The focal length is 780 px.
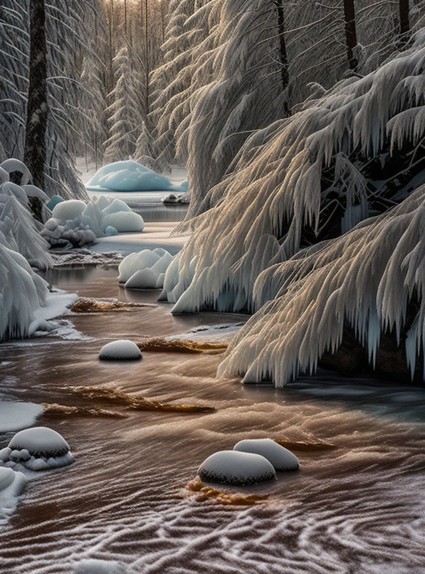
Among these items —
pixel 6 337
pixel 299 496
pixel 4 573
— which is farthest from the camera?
pixel 6 337

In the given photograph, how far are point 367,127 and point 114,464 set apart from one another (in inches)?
136

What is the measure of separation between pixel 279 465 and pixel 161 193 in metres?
33.9

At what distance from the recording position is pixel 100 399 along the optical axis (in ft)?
16.7

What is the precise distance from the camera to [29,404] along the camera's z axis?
496 centimetres

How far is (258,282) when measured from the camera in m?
6.41

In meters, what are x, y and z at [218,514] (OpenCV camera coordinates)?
(0.02, 0.94, 3.23)

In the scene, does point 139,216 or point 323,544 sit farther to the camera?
point 139,216

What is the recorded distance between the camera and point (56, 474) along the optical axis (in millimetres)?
3689

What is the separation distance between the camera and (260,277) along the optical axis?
6395mm

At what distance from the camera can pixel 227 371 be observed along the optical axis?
5.63m

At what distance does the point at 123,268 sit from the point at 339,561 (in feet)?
27.7

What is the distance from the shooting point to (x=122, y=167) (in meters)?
38.0

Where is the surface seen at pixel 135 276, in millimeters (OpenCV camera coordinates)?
(-1034, -138, 10422)

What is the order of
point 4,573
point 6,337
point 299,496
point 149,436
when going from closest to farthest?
point 4,573, point 299,496, point 149,436, point 6,337

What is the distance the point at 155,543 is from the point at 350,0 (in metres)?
8.21

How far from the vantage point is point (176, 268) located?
9.15m

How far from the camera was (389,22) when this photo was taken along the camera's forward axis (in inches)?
444

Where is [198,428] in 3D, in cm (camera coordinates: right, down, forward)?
(-8, 80, 443)

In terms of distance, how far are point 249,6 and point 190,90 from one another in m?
3.91

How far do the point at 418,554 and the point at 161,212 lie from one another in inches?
912

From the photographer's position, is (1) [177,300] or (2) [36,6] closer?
(1) [177,300]

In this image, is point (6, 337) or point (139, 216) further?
point (139, 216)
